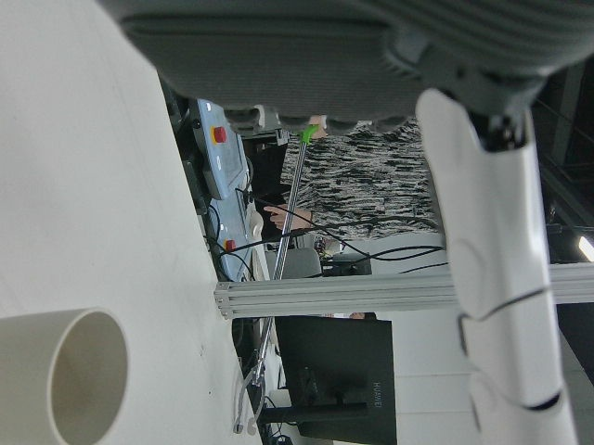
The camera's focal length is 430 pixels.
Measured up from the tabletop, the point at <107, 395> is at 0.10 metres.
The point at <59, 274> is 0.00 metres above the tabletop.
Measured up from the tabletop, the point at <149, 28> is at 0.22 metres.
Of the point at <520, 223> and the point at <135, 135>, the point at <135, 135> is lower.
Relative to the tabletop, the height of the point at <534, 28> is 0.28 metres.
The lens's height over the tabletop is 0.26 metres.
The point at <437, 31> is 0.27 metres above the tabletop.
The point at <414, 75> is 0.27 metres above the tabletop.
